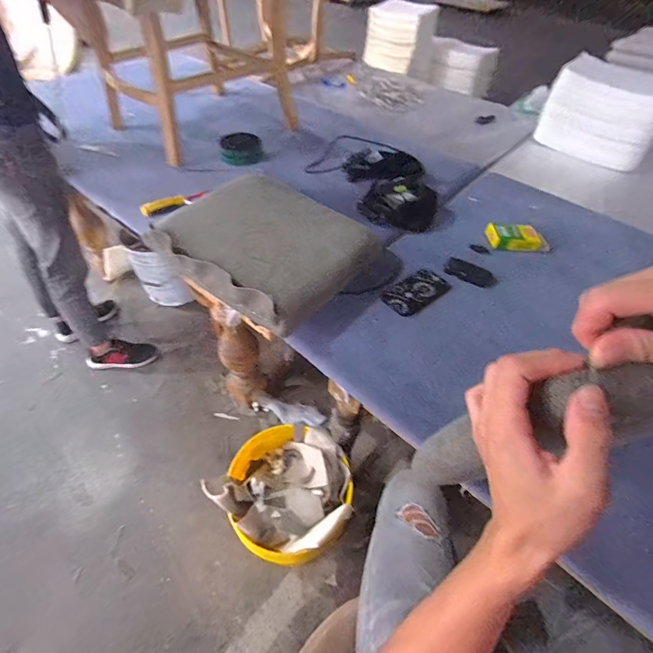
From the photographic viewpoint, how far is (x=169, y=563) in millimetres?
1105

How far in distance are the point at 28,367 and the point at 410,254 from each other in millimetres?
1577

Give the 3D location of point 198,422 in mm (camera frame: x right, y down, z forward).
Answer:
(-471, 355, 1339)

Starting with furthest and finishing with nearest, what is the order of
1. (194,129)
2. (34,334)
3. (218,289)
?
(34,334), (194,129), (218,289)

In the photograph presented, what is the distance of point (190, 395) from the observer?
1.435 meters

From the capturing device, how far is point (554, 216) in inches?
40.70

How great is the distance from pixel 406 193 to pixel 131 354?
1.221 metres

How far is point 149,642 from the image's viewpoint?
39.36 inches

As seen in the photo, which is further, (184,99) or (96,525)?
(184,99)

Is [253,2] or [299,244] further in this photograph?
[253,2]

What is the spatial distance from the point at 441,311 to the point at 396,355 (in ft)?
0.551

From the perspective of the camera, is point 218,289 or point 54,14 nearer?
point 218,289

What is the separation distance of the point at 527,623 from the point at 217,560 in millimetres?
852

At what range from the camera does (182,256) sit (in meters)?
0.745

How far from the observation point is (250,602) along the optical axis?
3.475 ft

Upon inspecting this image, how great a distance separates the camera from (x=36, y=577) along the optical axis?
3.467 ft

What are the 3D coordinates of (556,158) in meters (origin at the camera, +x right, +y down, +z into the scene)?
(1.158, -0.846, 1.832)

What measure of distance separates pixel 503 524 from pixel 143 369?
150.4cm

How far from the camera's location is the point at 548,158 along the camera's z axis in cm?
186.7

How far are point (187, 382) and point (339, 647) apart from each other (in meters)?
1.098

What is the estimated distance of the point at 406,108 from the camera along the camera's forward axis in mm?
1895

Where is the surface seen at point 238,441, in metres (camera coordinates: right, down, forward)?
(-0.326, 0.430, 1.351)

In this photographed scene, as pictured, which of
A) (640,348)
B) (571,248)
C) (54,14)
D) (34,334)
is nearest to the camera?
(640,348)
